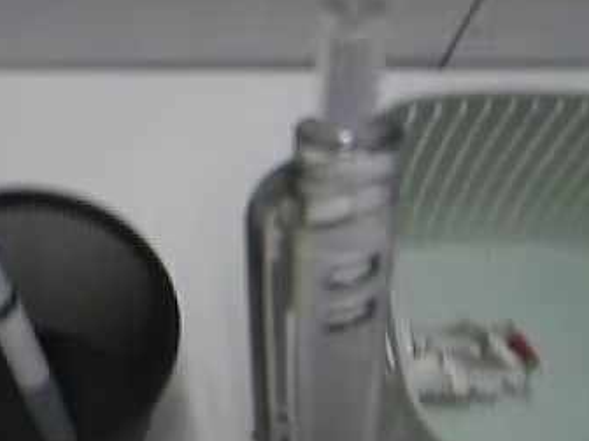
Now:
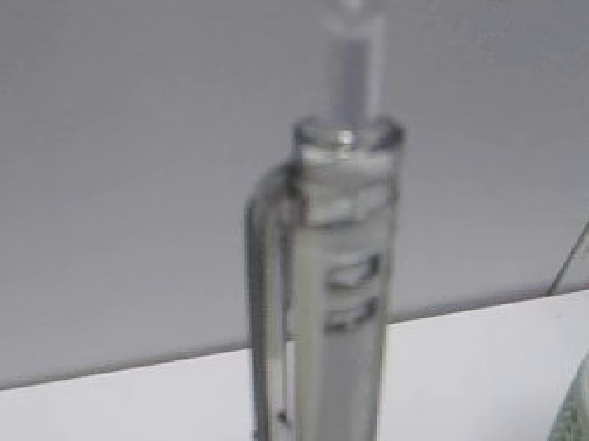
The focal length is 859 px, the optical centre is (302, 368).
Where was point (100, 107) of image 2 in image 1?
out of view
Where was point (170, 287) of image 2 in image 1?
[93, 8]
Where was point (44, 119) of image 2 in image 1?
out of view
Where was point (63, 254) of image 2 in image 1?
out of view
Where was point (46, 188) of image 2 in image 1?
out of view
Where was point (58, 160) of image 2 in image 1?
out of view
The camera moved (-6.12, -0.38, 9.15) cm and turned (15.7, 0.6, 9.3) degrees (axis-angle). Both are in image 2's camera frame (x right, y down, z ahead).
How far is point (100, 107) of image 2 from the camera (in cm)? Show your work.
In image 1: out of view, so can't triangulate
Depth by eye: about 23.6 cm
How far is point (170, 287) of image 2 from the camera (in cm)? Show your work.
In image 1: (93, 8)
Lens distortion: small
Without the rotation = (93, 8) rotated by (-15.7, -0.6, -9.3) degrees = (64, 296)
Disparity in x = 64 - 170 = -106 px
Pixels from centre = 64 - 302 = -238 px
Depth = (focal length * move right - pixels from centre * move ahead) / disparity = (859 * (-6.12) - (-238) * 9.15) / (-106) = (-5257.08 - (-2177.7)) / (-106) = -3079.38 / (-106) = 29.1 cm
